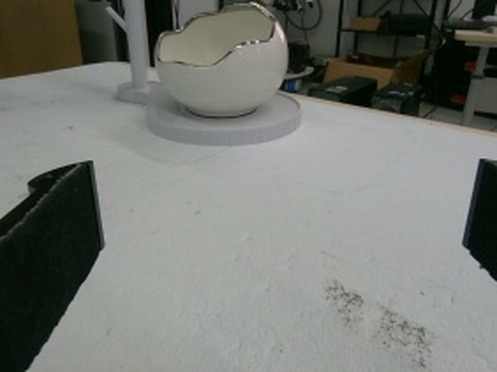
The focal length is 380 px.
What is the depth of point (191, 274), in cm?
19.7
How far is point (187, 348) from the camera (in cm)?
15.7
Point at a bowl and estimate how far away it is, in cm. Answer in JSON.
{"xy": [247, 55], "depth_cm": 33.7}
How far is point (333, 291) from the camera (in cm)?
18.6
